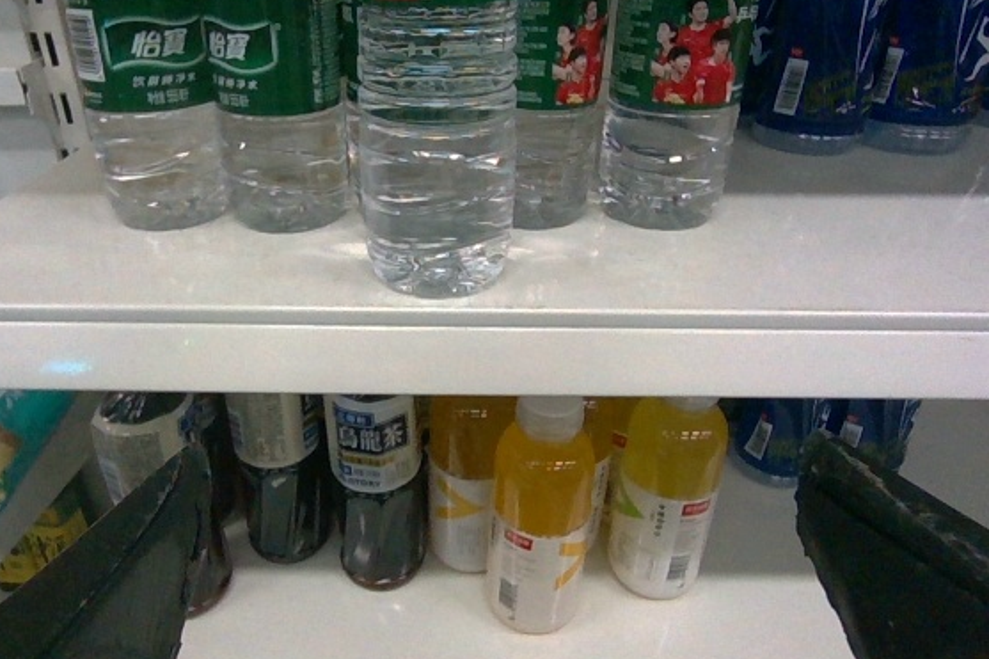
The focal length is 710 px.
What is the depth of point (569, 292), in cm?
30.8
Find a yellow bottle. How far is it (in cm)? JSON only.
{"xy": [672, 471], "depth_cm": 46.3}
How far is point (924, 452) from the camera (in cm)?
65.9
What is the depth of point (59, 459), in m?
0.593
